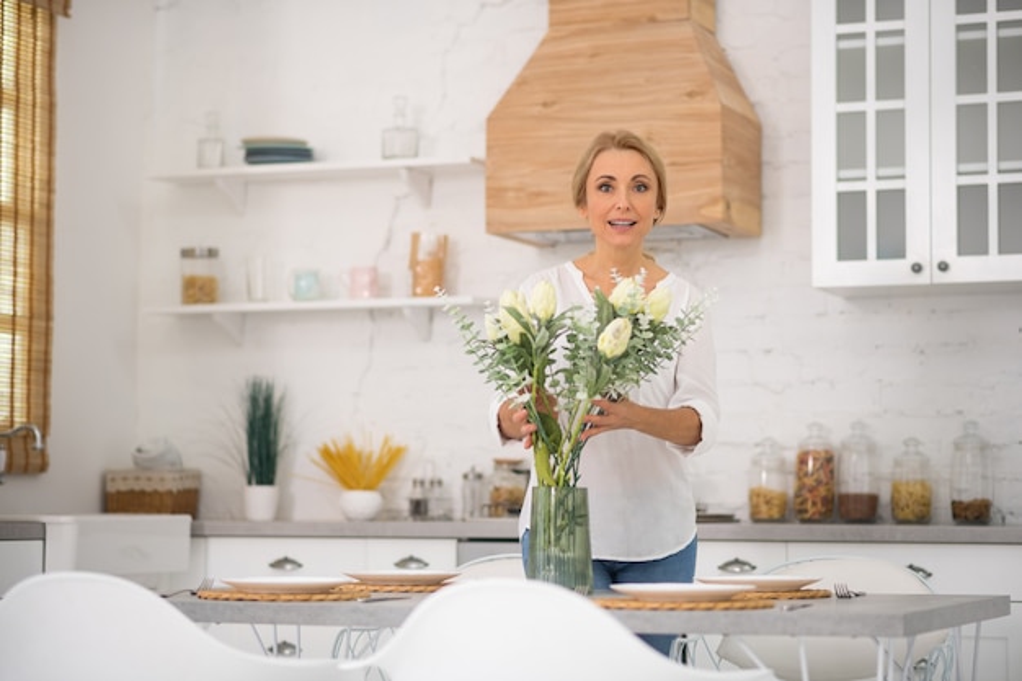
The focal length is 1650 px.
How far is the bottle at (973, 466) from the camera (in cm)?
453.5
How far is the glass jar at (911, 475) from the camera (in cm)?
457.8
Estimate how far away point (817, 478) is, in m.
4.637
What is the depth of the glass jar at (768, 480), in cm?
470.3
